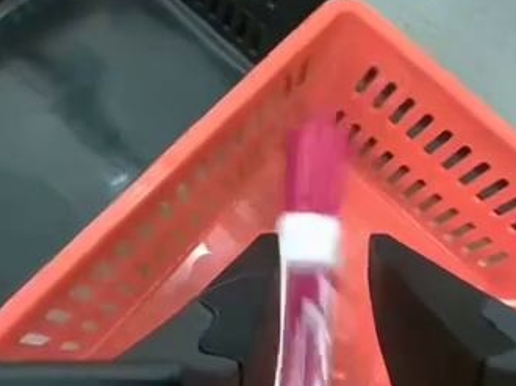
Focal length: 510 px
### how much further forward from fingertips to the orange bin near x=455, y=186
5.0 centimeters from the fingertips.

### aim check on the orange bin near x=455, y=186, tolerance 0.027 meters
Nope

